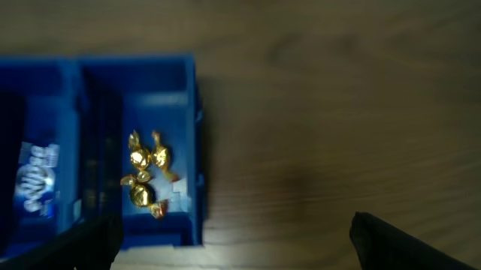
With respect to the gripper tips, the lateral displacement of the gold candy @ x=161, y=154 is 87 millimeters left.
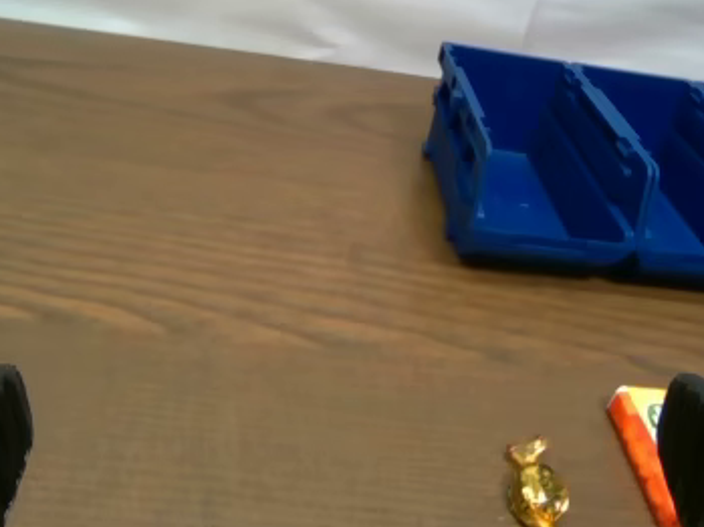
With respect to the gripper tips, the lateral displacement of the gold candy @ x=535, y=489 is 76 millimeters right.
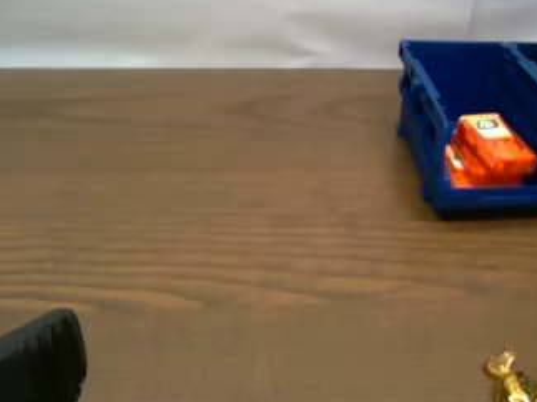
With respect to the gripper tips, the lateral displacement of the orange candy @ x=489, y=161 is 95 millimeters right.
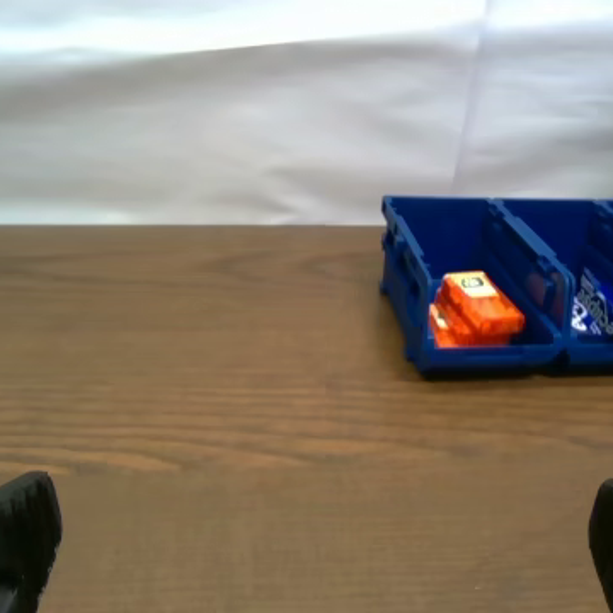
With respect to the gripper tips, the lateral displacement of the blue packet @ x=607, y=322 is 203 millimeters right.
